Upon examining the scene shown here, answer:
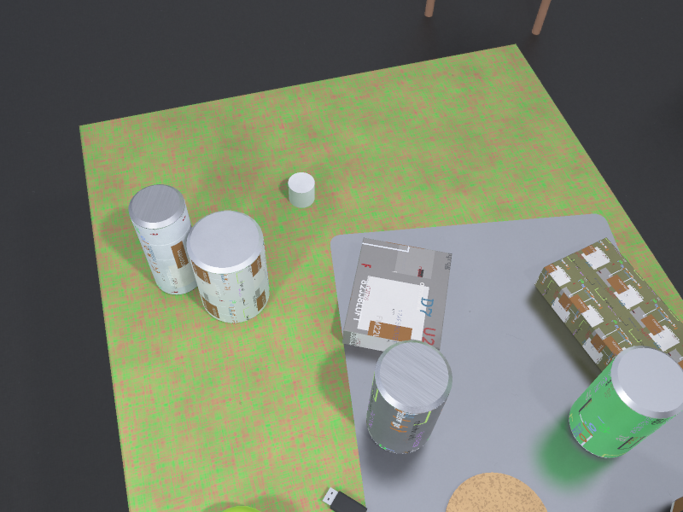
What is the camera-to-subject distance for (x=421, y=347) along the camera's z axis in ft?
1.90

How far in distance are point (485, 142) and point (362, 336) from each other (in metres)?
0.34

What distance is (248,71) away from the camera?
2.20m

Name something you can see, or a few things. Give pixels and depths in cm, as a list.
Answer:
- can (230, 265): 63.1 cm
- box (397, 296): 70.8 cm

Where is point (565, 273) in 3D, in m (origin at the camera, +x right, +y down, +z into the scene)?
(0.241, 0.019, 0.722)

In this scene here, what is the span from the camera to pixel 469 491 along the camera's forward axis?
24.77 inches

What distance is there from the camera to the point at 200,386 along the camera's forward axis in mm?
681

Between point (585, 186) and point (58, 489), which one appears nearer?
point (585, 186)

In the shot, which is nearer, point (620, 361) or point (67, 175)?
point (620, 361)

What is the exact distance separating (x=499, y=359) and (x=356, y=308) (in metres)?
0.16

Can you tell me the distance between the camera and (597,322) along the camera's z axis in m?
0.69

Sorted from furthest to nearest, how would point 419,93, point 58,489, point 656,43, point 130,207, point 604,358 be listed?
1. point 656,43
2. point 58,489
3. point 419,93
4. point 604,358
5. point 130,207

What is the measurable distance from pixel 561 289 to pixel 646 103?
5.678 ft

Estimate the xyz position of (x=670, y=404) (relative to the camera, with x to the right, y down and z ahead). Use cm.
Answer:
(27.3, 12.3, 55.8)

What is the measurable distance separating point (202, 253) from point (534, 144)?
472 mm

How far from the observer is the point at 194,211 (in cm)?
79.9

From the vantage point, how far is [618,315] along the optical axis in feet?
2.28

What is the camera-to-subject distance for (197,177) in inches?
32.55
